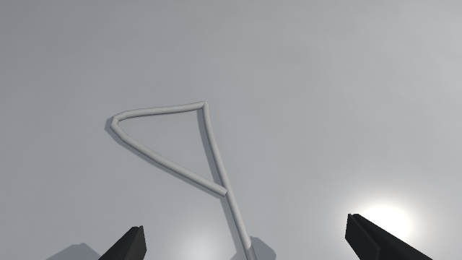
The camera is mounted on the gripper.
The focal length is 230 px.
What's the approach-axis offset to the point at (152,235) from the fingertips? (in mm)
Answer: 21 millimetres
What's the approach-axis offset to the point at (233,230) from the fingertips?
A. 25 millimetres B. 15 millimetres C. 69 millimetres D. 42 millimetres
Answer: A.
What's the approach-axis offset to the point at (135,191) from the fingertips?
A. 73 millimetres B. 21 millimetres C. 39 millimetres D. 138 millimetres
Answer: C.
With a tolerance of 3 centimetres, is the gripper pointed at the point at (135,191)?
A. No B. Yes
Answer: A.
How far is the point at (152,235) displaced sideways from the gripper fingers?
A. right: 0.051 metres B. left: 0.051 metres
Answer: B.
